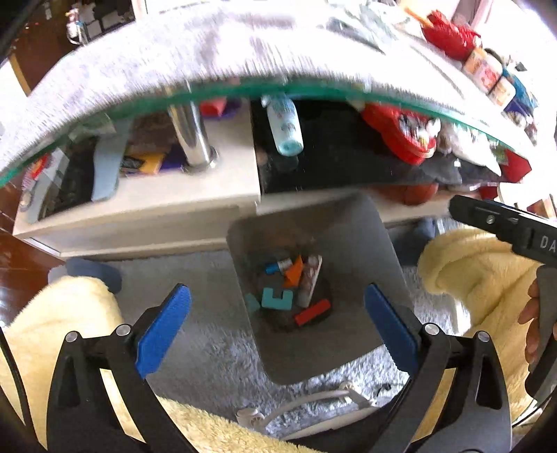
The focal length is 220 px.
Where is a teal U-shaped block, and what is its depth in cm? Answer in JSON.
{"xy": [279, 300], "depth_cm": 21.4}
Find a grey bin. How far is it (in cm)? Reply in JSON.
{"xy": [352, 355], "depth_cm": 19.5}
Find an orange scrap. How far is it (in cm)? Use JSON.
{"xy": [294, 272], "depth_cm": 22.7}
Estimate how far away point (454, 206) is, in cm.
11.3
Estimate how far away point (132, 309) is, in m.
0.374
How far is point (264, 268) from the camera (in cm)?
22.4
